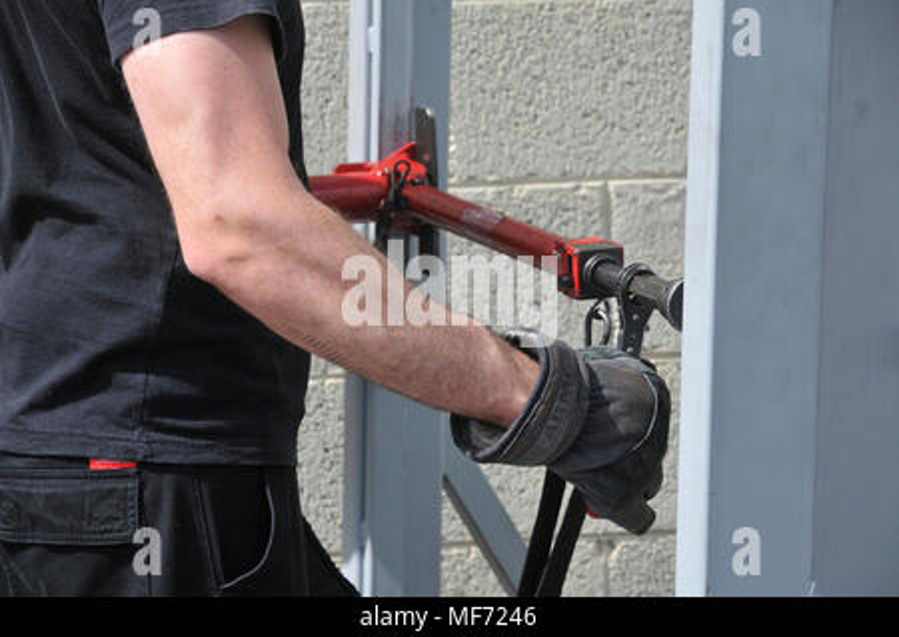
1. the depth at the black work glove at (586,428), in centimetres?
About 134.3 cm.
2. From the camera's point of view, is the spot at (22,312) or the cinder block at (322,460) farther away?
The cinder block at (322,460).
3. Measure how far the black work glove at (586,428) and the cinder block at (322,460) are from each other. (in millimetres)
About 1131 mm.
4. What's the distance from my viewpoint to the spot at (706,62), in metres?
About 1.141 m.
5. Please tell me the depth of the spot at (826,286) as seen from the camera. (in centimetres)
About 115.9 cm.
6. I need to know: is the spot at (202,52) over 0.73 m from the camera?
Yes.
